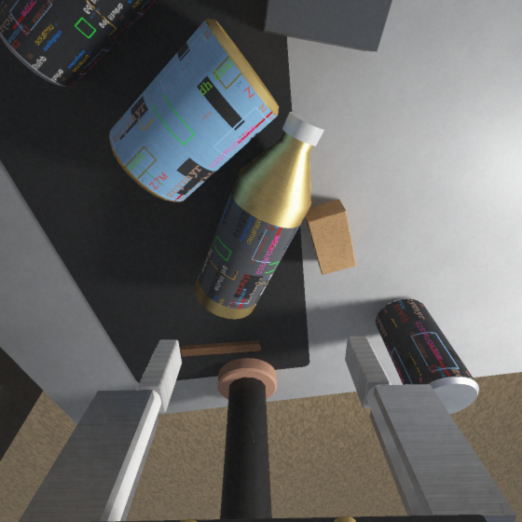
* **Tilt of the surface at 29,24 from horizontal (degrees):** 6°
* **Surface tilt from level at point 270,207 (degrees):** 7°
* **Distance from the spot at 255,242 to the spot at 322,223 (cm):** 7.8 cm
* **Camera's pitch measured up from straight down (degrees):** 35°
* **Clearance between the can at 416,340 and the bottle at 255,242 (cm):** 16.8 cm
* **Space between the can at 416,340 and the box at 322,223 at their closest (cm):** 9.9 cm
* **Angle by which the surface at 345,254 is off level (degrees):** 0°
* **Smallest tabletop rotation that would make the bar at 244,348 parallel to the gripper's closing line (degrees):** 3°
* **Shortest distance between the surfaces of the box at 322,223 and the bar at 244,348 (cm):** 14.9 cm
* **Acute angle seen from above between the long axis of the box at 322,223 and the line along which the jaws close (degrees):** 73°
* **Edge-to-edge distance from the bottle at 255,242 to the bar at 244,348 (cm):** 10.3 cm
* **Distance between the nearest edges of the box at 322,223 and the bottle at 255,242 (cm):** 1.1 cm
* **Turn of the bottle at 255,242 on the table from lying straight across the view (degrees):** 67°
